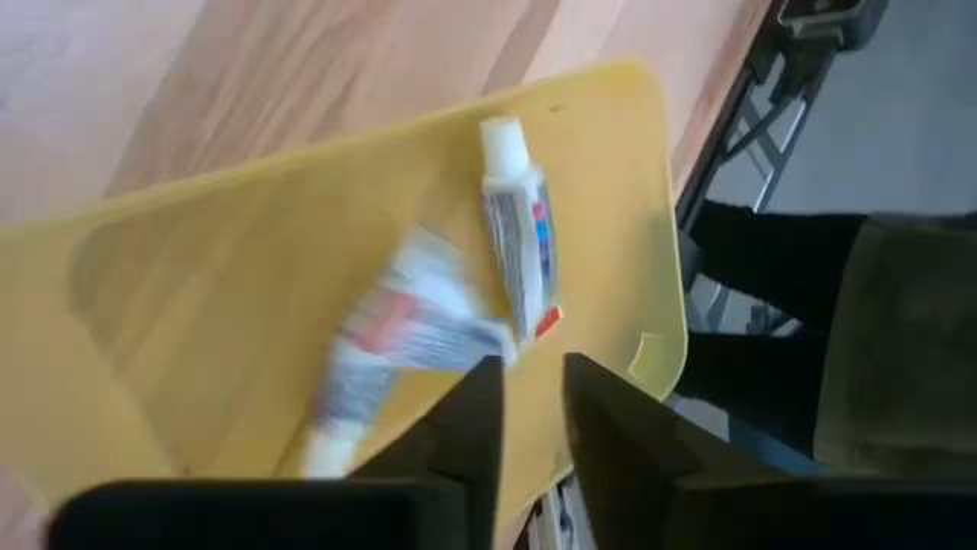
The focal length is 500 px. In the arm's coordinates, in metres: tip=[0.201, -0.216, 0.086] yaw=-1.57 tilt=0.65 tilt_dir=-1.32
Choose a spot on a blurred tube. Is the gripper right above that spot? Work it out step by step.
Blurred tube: pixel (382, 344)
Where the gripper would land: (365, 289)
Error right in the picture ≈ 0.001 m
Error up in the picture ≈ -0.020 m
Picture right, in the arm's axes = (cos(yaw), sin(yaw)) = (cos(-1.57), sin(-1.57)) = (0.001, -1.000)
Picture up, in the arm's axes = (-sin(yaw), cos(yaw)) = (1.000, 0.001)
Move = error right × picture right + error up × picture up = 0.001 × (0.001, -1.000) + (-0.020) × (1.000, 0.001) = (-0.020, -0.001) m
New position = tip + move = (0.201, -0.216) + (-0.020, -0.001) = (0.181, -0.217) m
Distance to move = √((-0.020)² + (-0.001)²) = 0.02002 m
Lined up (within 0.02 m)? 0.02002 ≥ 0.02, so no
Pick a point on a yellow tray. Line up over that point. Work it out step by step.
Yellow tray: pixel (612, 138)
Where the gripper would land: (365, 289)
Error right in the picture ≈ 0.131 m
Error up in the picture ≈ 0.060 m
Picture right, in the arm's axes = (cos(yaw), sin(yaw)) = (cos(-1.57), sin(-1.57)) = (0.001, -1.000)
Picture up, in the arm's axes = (-sin(yaw), cos(yaw)) = (1.000, 0.001)
Move = error right × picture right + error up × picture up = 0.131 × (0.001, -1.000) + 0.060 × (1.000, 0.001) = (0.060, -0.131) m
New position = tip + move = (0.201, -0.216) + (0.060, -0.131) = (0.261, -0.347) m
Distance to move = √(0.060² + (-0.131)²) = 0.144 m
Lined up already (within 0.02 m)? 0.144 ≥ 0.02, so no
